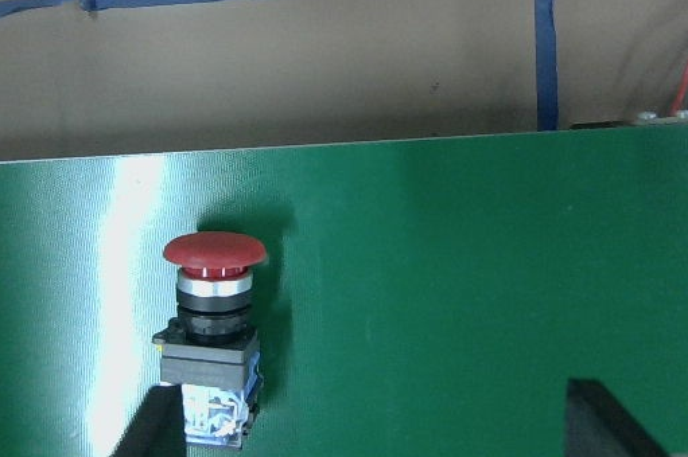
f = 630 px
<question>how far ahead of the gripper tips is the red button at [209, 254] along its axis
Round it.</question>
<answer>0.09 metres forward.</answer>
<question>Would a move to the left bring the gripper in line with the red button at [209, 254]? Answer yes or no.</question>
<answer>Yes</answer>
